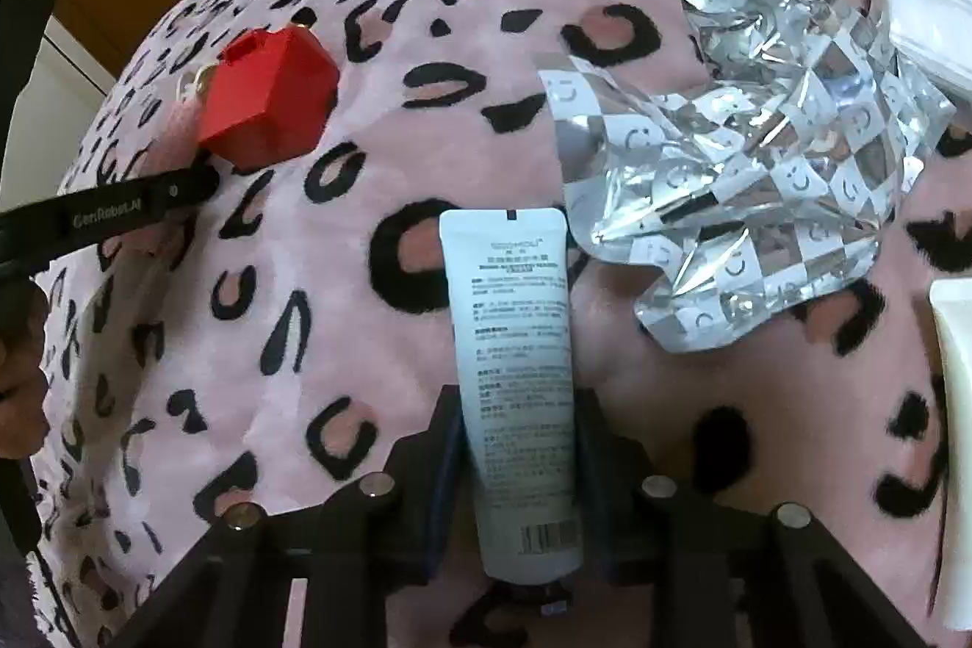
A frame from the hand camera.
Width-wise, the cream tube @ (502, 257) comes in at 2.7 cm.
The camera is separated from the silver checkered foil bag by 8.3 cm.
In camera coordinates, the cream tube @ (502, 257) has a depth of 11.9 cm.
